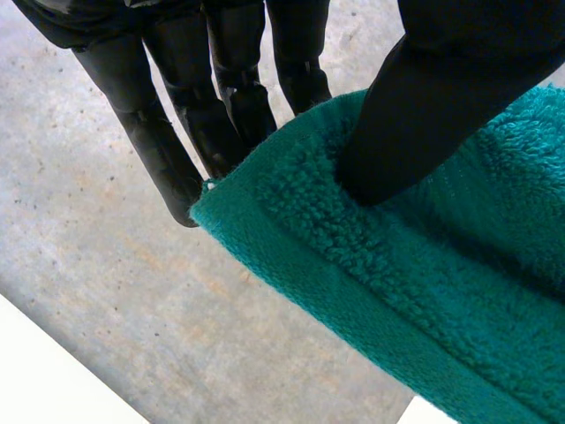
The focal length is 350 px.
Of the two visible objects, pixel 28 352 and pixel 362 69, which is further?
pixel 362 69

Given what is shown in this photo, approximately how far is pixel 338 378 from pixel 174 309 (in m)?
0.346

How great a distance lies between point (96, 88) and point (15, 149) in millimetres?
204

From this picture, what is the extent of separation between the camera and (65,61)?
740 mm

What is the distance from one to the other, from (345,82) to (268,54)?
7.22 inches

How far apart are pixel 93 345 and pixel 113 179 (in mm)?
324

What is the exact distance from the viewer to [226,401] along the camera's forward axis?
0.650m

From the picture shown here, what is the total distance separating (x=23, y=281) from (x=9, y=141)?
0.287m

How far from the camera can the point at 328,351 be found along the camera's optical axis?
67.8 centimetres

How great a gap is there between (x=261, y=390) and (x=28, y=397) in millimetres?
391

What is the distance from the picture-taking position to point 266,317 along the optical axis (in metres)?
0.680

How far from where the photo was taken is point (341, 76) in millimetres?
776

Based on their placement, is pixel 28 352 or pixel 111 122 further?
pixel 111 122

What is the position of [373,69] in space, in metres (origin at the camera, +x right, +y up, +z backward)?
(0.206, 0.332, -0.785)

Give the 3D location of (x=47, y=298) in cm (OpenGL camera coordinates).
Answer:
(-45.3, -16.0, -65.9)

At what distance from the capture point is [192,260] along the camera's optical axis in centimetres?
68.7

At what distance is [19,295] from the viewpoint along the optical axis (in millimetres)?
656

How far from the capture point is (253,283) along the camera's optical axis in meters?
0.689

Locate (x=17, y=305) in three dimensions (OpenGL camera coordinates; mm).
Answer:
(-507, -172, -654)

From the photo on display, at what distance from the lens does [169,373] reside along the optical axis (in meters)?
0.651
